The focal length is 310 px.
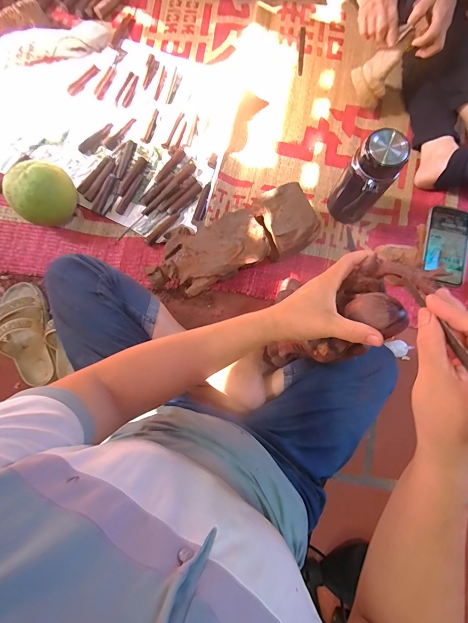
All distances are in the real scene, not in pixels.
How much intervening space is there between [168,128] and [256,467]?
787 mm

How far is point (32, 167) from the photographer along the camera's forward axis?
2.115ft

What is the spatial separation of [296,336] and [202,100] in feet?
2.426

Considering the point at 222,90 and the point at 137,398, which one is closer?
the point at 137,398

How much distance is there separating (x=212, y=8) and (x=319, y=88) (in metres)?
0.375

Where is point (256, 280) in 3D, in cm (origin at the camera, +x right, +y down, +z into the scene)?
(5.3, -7.2, 72.4)

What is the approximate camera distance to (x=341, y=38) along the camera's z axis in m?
0.847

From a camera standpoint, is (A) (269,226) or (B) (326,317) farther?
(A) (269,226)

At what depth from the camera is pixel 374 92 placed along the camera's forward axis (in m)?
0.758

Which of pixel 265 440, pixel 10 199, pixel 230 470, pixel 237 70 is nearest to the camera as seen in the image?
pixel 230 470

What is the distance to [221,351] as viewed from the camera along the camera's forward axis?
346 millimetres

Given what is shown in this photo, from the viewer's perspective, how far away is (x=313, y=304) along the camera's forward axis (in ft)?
1.105

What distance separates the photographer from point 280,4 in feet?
2.818

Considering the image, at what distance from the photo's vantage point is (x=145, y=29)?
83.5 cm

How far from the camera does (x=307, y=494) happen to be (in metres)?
0.492

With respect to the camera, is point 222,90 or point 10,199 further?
point 222,90

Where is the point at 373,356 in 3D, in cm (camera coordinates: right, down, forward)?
(25.1, 8.1, 55.2)

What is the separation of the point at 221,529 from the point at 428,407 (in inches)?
7.47

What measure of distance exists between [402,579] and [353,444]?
0.294 metres

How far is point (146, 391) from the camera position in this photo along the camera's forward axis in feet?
1.087

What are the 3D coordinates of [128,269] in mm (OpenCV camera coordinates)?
(-251, -100, 733)

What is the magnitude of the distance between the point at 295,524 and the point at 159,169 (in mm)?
780

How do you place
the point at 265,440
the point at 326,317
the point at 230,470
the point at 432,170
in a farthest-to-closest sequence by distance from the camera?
the point at 432,170, the point at 265,440, the point at 230,470, the point at 326,317
